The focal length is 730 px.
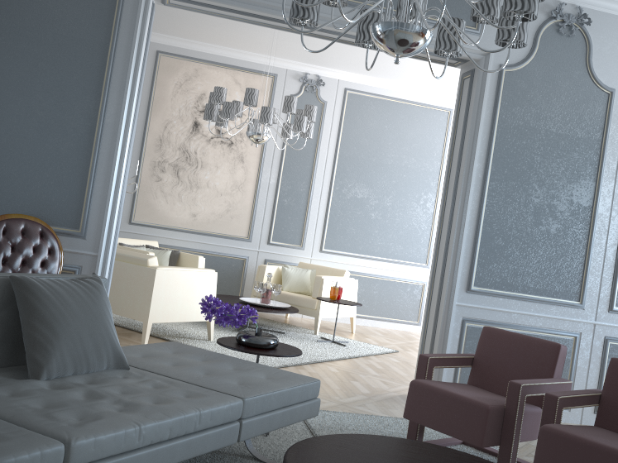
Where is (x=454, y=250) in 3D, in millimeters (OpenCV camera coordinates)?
(903, 120, 4534)

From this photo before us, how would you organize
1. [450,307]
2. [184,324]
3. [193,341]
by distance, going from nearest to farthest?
[450,307], [193,341], [184,324]

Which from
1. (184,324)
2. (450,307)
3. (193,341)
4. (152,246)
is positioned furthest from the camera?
(152,246)

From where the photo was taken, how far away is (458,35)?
2833 mm

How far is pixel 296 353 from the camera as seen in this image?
347 cm

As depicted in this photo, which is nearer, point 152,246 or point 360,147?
point 152,246

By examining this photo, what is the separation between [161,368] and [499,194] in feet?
8.46

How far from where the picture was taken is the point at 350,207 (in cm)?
814

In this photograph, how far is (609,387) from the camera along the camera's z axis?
126 inches

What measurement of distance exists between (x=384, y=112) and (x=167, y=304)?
3913 mm

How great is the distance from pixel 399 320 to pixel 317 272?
1306 millimetres

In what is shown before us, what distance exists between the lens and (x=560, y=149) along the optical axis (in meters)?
4.64

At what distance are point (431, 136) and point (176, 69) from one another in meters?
2.92

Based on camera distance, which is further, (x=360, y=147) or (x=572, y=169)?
(x=360, y=147)

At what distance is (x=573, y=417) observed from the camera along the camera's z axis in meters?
4.72

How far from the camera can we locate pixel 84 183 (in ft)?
13.4

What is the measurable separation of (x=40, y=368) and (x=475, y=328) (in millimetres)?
2893

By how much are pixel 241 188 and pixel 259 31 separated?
69.4 inches

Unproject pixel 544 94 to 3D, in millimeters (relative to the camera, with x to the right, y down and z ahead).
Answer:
(1499, -870, 4607)

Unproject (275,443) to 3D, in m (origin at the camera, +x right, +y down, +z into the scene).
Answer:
(-0.15, 0.94, 3.30)

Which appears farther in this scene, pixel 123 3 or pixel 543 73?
pixel 543 73

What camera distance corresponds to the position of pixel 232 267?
7.90 m

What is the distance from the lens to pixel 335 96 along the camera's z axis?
8.06 m
